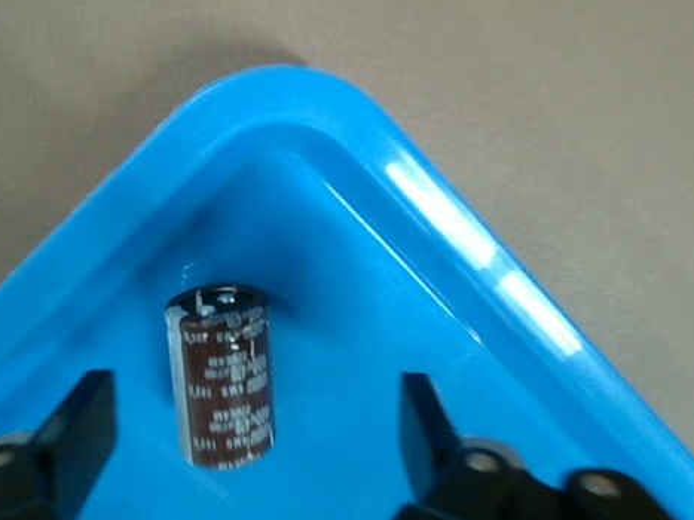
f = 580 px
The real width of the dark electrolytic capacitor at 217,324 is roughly 1.0 inches.
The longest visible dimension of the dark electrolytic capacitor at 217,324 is 2.0 inches.
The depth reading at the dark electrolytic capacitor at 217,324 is 6.0 inches.
